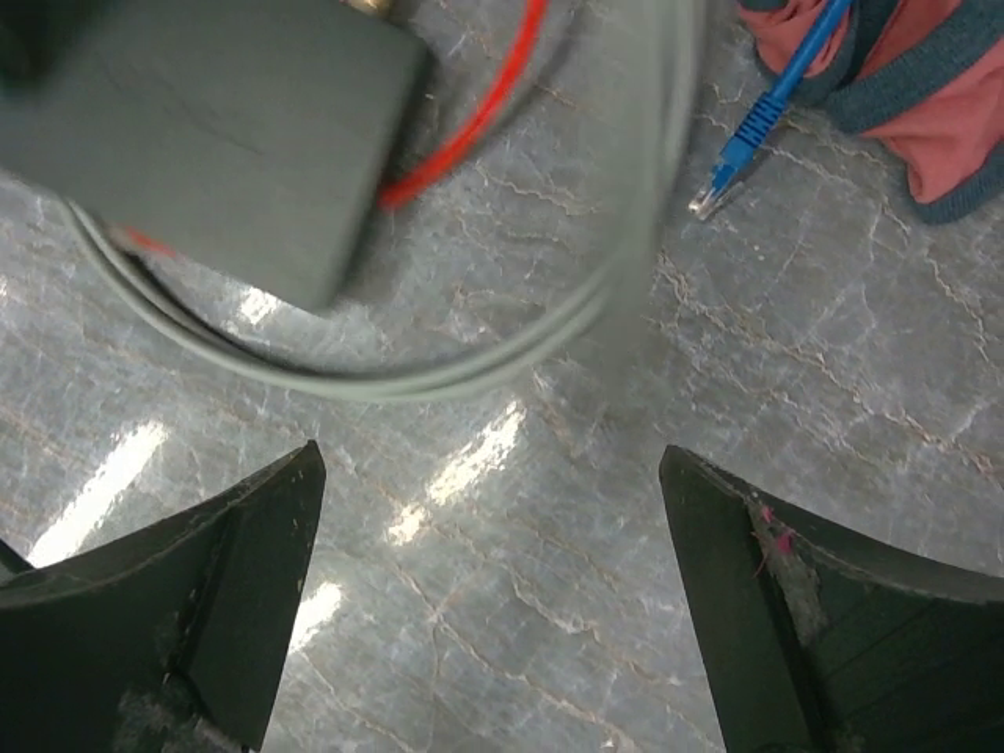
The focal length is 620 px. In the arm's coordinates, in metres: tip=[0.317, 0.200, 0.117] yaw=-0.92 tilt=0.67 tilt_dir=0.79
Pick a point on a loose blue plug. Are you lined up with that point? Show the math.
Loose blue plug: at (728, 156)
Where the gripper would land if it went straight down: (521, 377)
Offset right in the picture ≈ 0.074 m
Offset up in the picture ≈ 0.083 m
Picture right, in the arm's axes = (cos(yaw), sin(yaw)) = (cos(-0.92), sin(-0.92)) = (0.606, -0.796)
Picture up, in the arm's axes = (-sin(yaw), cos(yaw)) = (0.796, 0.606)
Move = offset right × picture right + offset up × picture up = 0.074 × (0.606, -0.796) + 0.083 × (0.796, 0.606) = (0.111, -0.009) m
Target = tip + move = (0.317, 0.200) + (0.111, -0.009) = (0.428, 0.191) m
Distance to move = √(0.111² + (-0.009)²) = 0.111 m
Lined up (within 0.02 m)? 0.111 ≥ 0.02, so no
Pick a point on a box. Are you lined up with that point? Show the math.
Box: at (206, 143)
Where the gripper would land if it went straight down: (521, 377)
Offset right in the picture ≈ -0.112 m
Offset up in the picture ≈ 0.089 m
Picture right, in the arm's axes = (cos(yaw), sin(yaw)) = (cos(-0.92), sin(-0.92)) = (0.606, -0.796)
Picture up, in the arm's axes = (-sin(yaw), cos(yaw)) = (0.796, 0.606)
Move = offset right × picture right + offset up × picture up = -0.112 × (0.606, -0.796) + 0.089 × (0.796, 0.606) = (0.003, 0.143) m
Target = tip + move = (0.317, 0.200) + (0.003, 0.143) = (0.320, 0.343) m
Distance to move = √(0.003² + 0.143²) = 0.143 m
Lined up (within 0.02 m)? 0.143 ≥ 0.02, so no
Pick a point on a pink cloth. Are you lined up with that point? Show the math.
Pink cloth: at (943, 93)
Where the gripper would land if it went straight down: (521, 377)
Offset right in the picture ≈ 0.132 m
Offset up in the picture ≈ 0.097 m
Picture right, in the arm's axes = (cos(yaw), sin(yaw)) = (cos(-0.92), sin(-0.92)) = (0.606, -0.796)
Picture up, in the arm's axes = (-sin(yaw), cos(yaw)) = (0.796, 0.606)
Move = offset right × picture right + offset up × picture up = 0.132 × (0.606, -0.796) + 0.097 × (0.796, 0.606) = (0.157, -0.046) m
Target = tip + move = (0.317, 0.200) + (0.157, -0.046) = (0.474, 0.154) m
Distance to move = √(0.157² + (-0.046)²) = 0.164 m
Lined up (within 0.02 m)? 0.164 ≥ 0.02, so no
